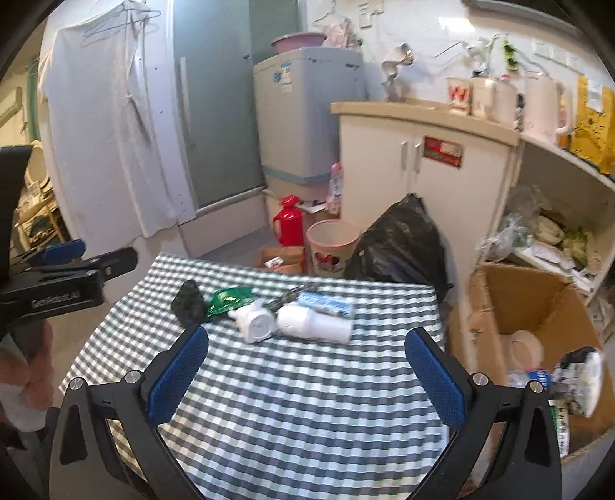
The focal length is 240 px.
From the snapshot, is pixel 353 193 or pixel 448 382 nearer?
pixel 448 382

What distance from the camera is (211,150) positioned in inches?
45.24

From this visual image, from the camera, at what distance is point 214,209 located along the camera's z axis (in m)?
1.319

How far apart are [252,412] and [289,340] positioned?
11.4 cm

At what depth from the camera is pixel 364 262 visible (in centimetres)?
85.2

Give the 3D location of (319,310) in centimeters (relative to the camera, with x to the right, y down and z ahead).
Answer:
(1.6, 6.8, 30.7)

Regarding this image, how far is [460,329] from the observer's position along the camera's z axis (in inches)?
10.07

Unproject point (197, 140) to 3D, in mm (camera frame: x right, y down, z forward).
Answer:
(-591, -632, 1071)

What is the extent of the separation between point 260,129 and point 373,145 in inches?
27.18

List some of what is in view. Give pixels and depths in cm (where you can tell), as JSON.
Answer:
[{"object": "tape roll", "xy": [525, 346]}, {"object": "sock", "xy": [188, 302], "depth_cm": 32.5}, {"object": "open cardboard box", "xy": [538, 292]}]

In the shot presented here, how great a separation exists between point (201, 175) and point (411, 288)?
1.237m

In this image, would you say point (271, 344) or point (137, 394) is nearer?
point (137, 394)

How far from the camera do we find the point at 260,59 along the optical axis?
1.015m

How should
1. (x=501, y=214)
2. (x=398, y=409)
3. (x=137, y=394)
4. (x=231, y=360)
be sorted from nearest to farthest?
(x=137, y=394) → (x=398, y=409) → (x=231, y=360) → (x=501, y=214)

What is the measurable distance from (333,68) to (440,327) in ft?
3.629

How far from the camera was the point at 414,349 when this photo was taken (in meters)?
0.098

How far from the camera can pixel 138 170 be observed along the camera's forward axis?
34.18 inches

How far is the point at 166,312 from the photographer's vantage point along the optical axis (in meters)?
0.355
